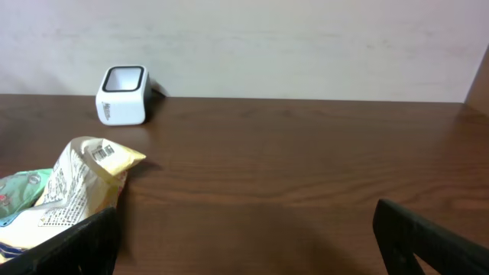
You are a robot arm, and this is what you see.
**Question:** If air were blown at the small barcode @ 104,152 from the outside inward toward the photo's middle, which way would the small barcode @ 104,152 be pushed, left or right?
**Answer:** right

**Question:** Suppose the image is cut down the middle and the two halves trade places. Would the crinkled packet @ 87,178 then sit in the left-hand half?
**Answer:** no

